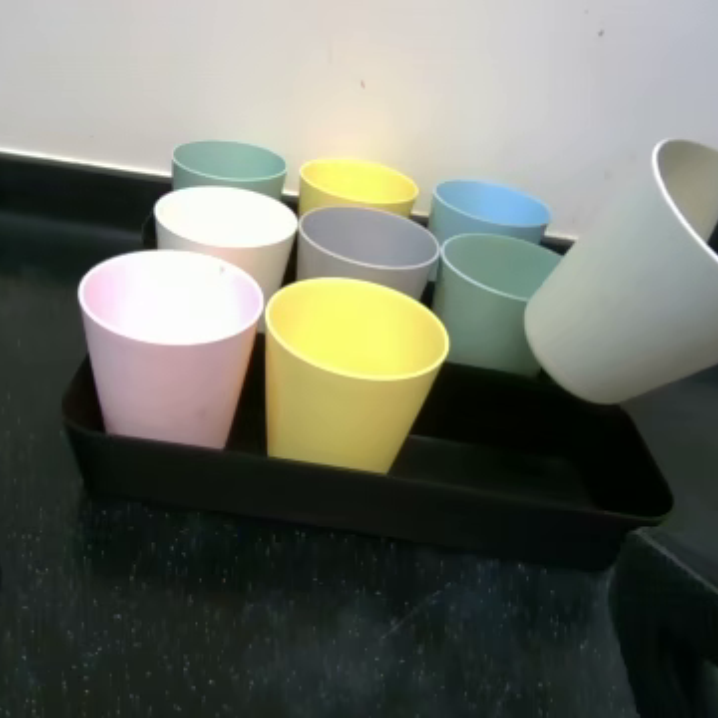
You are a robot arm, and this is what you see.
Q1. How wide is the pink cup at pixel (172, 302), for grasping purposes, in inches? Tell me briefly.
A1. 2.5 inches

